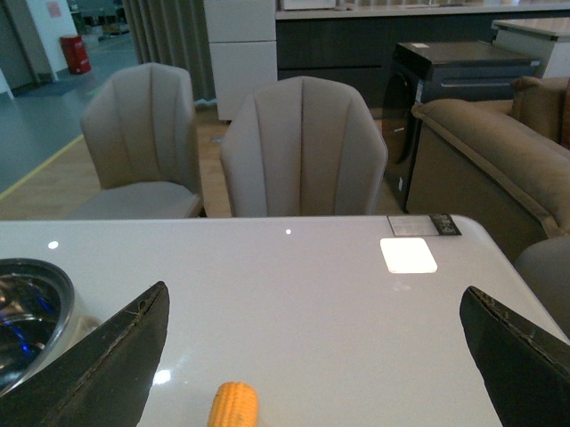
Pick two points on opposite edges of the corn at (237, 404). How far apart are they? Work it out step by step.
True size ≈ 4.9 cm
Edge pixels: (212, 404), (258, 404)
Size in pixels = 258 − 212 = 46 px
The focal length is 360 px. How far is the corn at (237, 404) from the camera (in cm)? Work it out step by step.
Distance = focal length × true size ÷ size in pixels = 360 × 4.9 ÷ 46 = 38.3 cm
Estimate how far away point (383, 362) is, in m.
0.48
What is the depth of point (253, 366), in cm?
47.8
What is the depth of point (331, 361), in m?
0.49
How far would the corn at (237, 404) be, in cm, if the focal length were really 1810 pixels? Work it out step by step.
Distance = focal length × true size ÷ size in pixels = 1810 × 4.9 ÷ 46 = 192.8 cm
